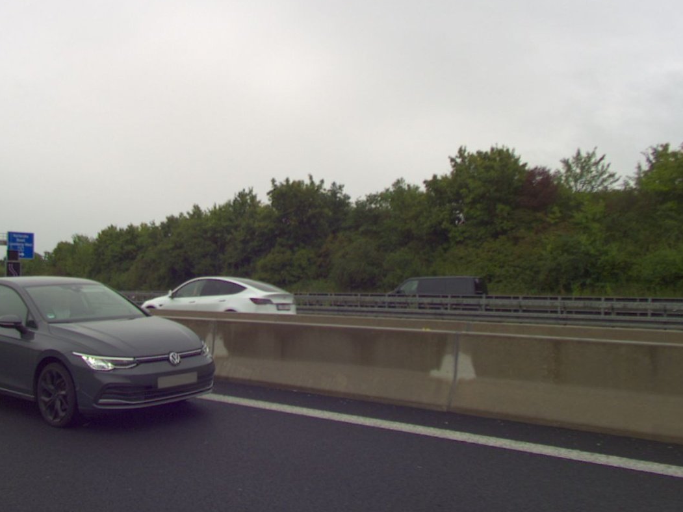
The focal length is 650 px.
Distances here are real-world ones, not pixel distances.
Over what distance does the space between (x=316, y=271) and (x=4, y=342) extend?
183 feet

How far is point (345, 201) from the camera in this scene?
6480cm

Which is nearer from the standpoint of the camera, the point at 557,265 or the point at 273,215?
the point at 557,265

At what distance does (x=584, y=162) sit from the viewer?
51335mm

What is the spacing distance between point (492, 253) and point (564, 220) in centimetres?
538

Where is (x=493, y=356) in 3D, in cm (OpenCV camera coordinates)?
(152, 100, 699)

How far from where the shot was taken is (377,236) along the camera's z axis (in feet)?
201

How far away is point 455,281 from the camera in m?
51.6

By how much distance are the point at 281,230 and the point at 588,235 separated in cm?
2874

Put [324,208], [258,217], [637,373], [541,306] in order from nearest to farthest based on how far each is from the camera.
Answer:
1. [637,373]
2. [541,306]
3. [324,208]
4. [258,217]

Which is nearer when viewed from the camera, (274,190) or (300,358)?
(300,358)

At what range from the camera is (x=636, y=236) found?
45.3 metres

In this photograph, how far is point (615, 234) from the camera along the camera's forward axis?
4721cm

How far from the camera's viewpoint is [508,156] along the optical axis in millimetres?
56275

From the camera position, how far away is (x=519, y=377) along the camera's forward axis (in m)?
6.79

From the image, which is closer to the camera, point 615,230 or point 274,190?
point 615,230

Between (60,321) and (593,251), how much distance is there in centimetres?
4246

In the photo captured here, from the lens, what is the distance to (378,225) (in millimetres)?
64941

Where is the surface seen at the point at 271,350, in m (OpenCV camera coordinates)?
(-0.92, 1.20, 8.43)

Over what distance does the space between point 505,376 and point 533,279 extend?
4199 centimetres

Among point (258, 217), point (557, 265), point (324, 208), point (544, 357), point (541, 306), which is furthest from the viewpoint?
point (258, 217)

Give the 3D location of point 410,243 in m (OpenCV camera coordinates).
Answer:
(5.78, -1.02, 58.42)

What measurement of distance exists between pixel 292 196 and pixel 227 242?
491 inches
